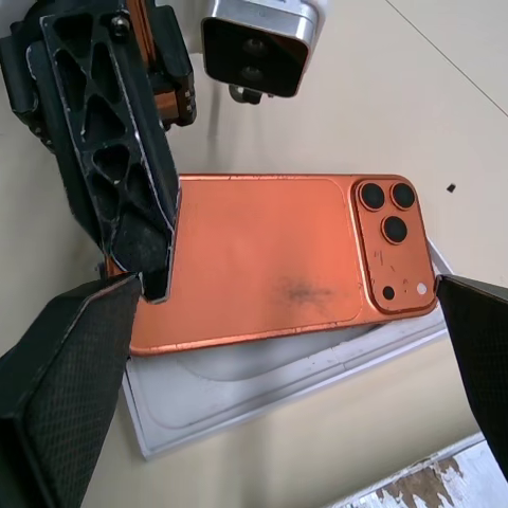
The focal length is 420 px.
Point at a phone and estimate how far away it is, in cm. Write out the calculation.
Position in the image: (284, 254)
Endpoints: (263, 175), (286, 335)
Apparent size = √((286 − 263)² + (335 − 175)²) = 162 px
Real size ≈ 7.6 cm
Depth = focal length × real size / apparent size = 420 × 7.6 / 162 = 19.7 cm
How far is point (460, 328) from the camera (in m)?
0.091
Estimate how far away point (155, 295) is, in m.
0.108
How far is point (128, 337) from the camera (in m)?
0.093
